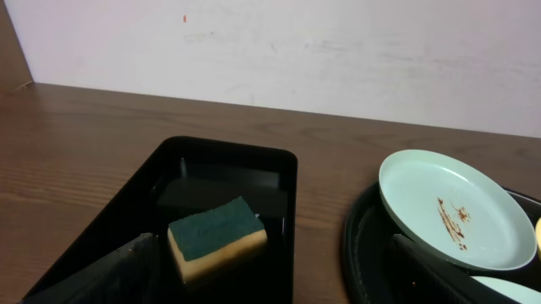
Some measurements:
Is the sponge at pixel (216, 236) positioned on the right or on the left of the back mint-green plate at pixel (455, 208), as seen in the image?
Left
Moving forward 8 centimeters, would the gripper's fingertips go farther than the sponge at pixel (216, 236)?
No
